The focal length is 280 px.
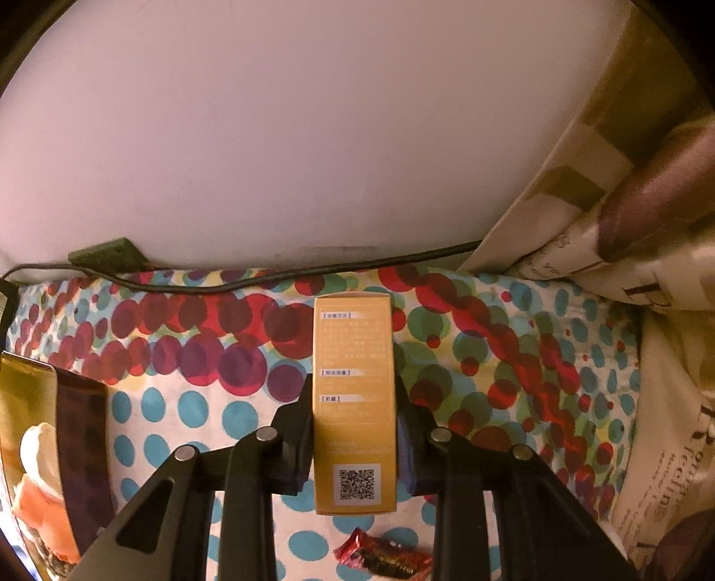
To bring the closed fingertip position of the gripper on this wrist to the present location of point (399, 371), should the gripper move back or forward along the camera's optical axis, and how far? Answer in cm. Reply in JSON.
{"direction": "forward", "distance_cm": 3.4}

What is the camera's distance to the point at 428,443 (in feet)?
0.252

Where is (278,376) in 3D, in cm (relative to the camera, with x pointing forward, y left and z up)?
(15.8, 4.5, -4.1)

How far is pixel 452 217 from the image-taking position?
15.7 centimetres

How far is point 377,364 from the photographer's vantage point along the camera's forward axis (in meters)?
0.101

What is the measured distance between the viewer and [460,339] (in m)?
0.172

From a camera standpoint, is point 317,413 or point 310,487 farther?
point 310,487

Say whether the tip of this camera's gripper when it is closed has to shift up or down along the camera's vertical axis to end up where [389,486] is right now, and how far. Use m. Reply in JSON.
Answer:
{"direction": "down", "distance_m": 0.031}

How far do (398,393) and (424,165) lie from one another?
11.1 centimetres

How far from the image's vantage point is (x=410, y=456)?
0.245 feet

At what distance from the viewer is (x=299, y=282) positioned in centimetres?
18.0

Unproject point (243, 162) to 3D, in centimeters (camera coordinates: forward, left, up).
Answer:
(11.8, 5.6, 7.5)

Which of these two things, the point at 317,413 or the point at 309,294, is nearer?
the point at 317,413

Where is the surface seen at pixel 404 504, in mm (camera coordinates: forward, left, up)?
(132, -31, -117)

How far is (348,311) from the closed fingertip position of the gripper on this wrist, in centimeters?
4.0

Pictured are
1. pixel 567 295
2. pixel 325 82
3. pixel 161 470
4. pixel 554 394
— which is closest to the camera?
pixel 161 470

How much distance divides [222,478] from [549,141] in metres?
0.204

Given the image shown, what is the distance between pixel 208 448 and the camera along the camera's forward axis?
0.137m

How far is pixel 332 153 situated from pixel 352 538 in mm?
199

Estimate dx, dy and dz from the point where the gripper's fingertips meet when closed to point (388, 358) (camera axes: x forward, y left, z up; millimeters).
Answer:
(-29, -13, 16)

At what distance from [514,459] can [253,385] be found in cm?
14.3

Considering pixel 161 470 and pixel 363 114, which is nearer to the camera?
pixel 161 470

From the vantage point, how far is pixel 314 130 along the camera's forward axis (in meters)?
0.106

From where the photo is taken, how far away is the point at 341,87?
0.282 feet

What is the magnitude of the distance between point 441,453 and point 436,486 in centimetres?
1.1

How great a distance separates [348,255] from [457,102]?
0.124 meters

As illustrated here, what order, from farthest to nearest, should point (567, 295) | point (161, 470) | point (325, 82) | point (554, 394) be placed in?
point (567, 295) > point (554, 394) > point (325, 82) > point (161, 470)
